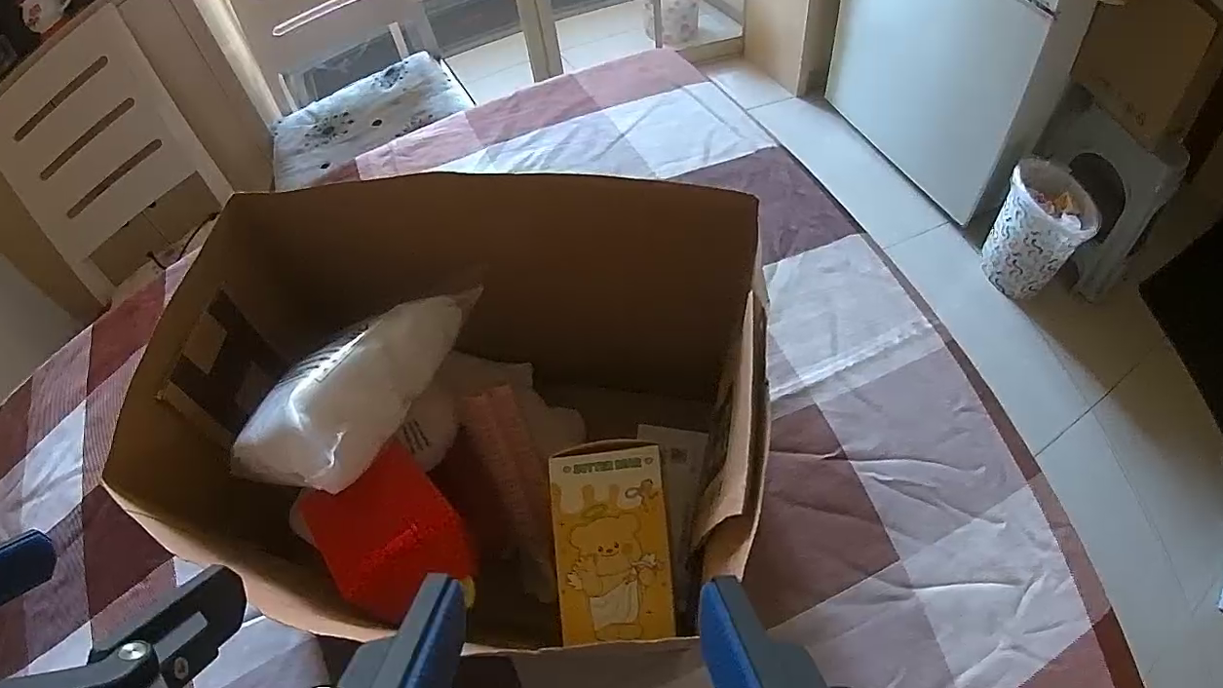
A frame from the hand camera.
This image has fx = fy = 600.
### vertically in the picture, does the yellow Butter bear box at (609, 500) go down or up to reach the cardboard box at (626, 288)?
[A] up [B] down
[A]

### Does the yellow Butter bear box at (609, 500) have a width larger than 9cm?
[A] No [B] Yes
[A]

